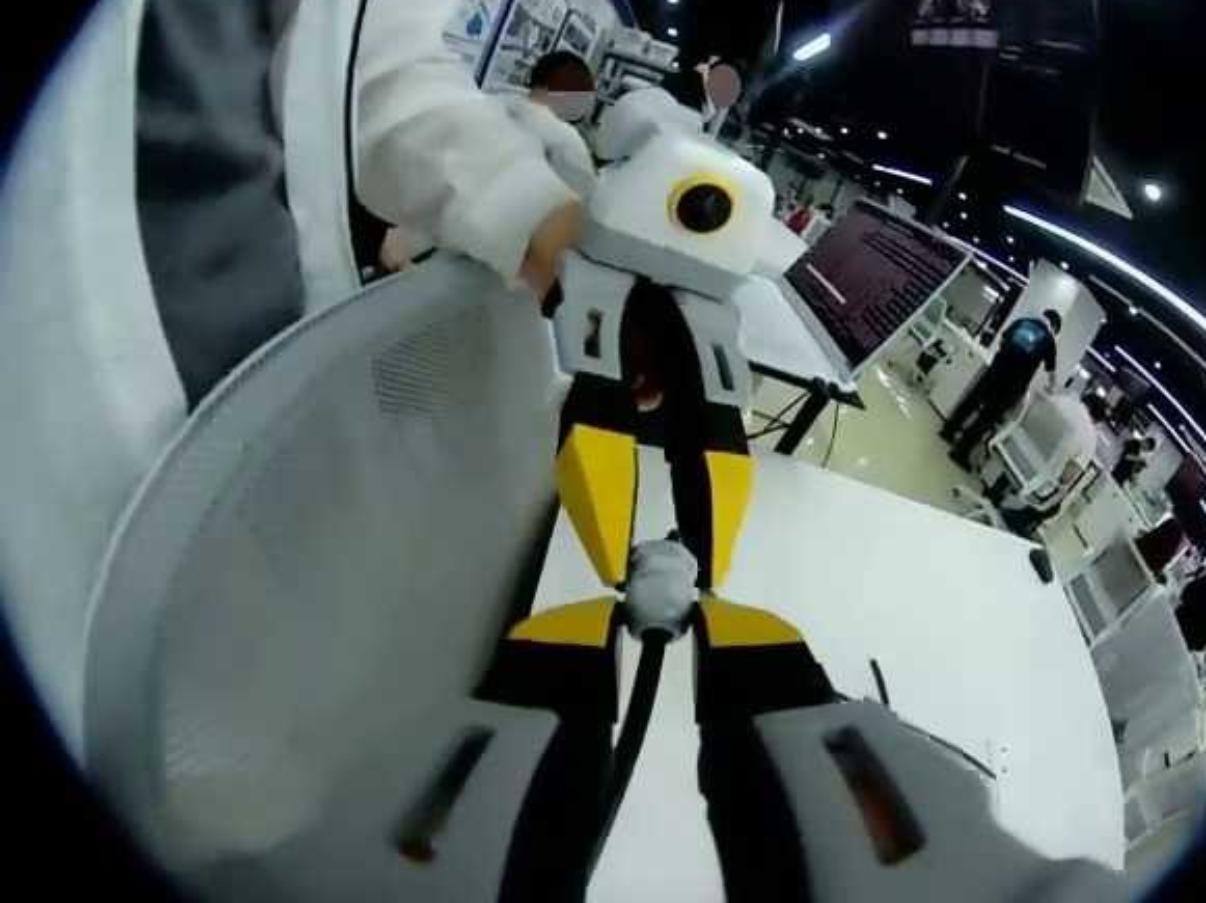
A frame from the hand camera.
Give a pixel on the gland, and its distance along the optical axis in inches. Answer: [661, 584], 4.6 in
